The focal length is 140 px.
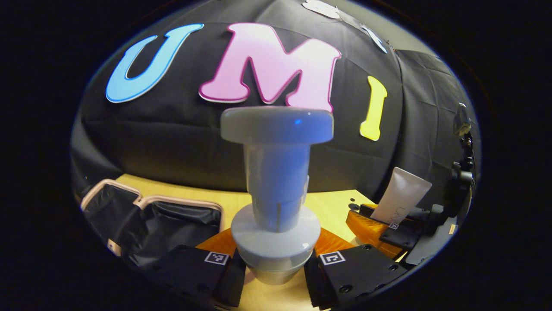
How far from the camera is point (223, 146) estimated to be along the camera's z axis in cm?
33.2

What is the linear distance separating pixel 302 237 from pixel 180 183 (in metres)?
0.459

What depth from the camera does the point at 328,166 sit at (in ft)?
1.438

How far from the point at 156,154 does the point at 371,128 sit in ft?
2.419

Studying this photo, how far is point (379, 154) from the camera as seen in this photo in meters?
0.499

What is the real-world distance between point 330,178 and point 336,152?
116mm

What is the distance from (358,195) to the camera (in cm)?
53.4

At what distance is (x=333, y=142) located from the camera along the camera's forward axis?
40.6cm

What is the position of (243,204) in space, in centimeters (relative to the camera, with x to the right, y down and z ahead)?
(-9.9, 16.3, 39.6)

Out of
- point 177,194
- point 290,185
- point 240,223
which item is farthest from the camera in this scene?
point 177,194

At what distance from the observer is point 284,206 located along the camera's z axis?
6.2cm

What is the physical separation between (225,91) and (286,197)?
1.010 ft

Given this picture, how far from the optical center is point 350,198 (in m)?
0.498

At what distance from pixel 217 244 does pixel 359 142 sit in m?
0.521

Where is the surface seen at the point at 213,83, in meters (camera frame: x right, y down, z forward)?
(-0.143, -0.196, 0.251)

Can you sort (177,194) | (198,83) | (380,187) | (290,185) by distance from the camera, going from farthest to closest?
(380,187) → (177,194) → (198,83) → (290,185)

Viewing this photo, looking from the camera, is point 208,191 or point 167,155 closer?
point 167,155

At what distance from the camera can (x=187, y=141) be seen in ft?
0.981

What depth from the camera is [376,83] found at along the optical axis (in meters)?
0.362

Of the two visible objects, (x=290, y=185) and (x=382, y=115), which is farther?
(x=382, y=115)

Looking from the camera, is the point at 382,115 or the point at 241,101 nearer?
the point at 241,101

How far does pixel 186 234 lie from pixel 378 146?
0.755 m

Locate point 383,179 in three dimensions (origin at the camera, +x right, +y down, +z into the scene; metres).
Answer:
(0.592, 0.134, 0.580)
